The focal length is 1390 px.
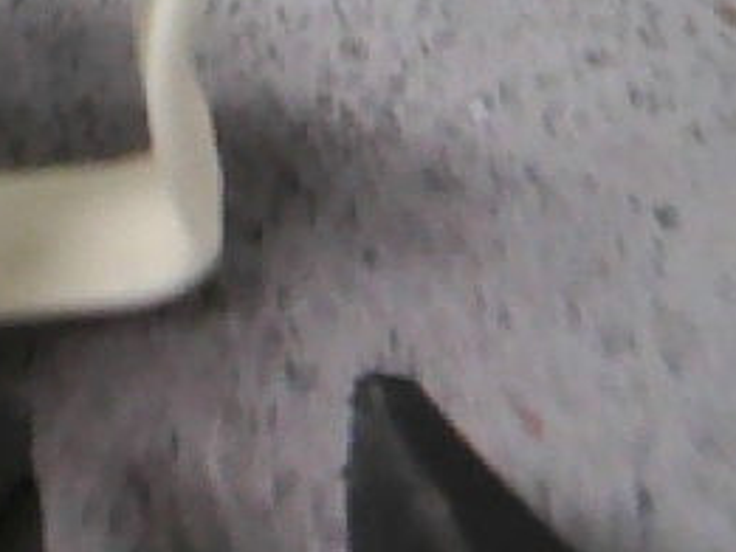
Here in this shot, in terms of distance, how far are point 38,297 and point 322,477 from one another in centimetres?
3.7

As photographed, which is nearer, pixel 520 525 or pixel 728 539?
pixel 520 525

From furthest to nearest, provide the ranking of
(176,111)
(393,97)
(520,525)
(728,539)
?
1. (393,97)
2. (728,539)
3. (176,111)
4. (520,525)

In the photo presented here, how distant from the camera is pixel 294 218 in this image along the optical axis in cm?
17.0

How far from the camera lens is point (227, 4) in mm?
184

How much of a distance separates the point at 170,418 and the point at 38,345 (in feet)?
0.059

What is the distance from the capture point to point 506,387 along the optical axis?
0.533 ft

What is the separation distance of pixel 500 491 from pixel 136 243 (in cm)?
6.3

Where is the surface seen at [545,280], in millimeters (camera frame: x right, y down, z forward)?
(21, 0, 169)

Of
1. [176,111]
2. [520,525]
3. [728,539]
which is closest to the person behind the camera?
[520,525]

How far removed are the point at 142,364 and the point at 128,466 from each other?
1.2 centimetres

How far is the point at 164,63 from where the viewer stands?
10.8cm

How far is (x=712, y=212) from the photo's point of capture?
6.85 inches

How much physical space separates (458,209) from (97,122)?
0.046 meters

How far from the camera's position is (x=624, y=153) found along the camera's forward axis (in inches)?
6.97

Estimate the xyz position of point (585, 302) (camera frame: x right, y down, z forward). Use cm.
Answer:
(2.5, 0.3, 16.8)

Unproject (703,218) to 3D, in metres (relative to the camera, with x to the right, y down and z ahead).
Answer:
(0.040, -0.007, 0.174)

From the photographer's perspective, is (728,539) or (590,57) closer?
(728,539)

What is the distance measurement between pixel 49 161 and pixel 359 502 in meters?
0.077

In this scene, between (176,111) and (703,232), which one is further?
(703,232)

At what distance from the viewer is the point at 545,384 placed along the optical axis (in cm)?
16.3

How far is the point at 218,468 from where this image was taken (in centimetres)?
15.6

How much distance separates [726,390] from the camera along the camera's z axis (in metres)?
0.164
